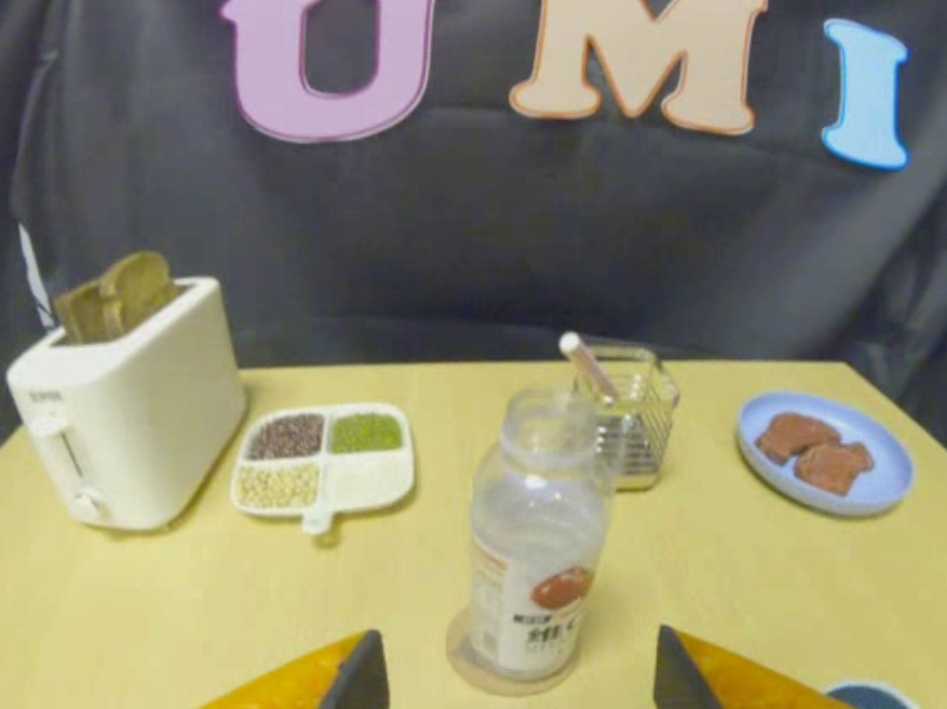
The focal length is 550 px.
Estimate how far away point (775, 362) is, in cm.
73.4
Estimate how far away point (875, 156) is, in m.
0.618
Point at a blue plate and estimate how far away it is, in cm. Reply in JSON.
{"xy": [883, 485], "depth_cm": 45.6}
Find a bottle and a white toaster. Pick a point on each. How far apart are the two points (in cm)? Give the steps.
Bottle: at (546, 481), depth ≈ 21.0 cm
White toaster: at (132, 405), depth ≈ 29.1 cm
Gap across the image ≈ 27.2 cm
Depth gap = 29.1 - 21.0 = 8.1 cm
Distance = √(gap across the image² + depth gap²) = √(27.2² + 8.1²) = 28.4 cm
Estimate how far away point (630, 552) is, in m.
0.394
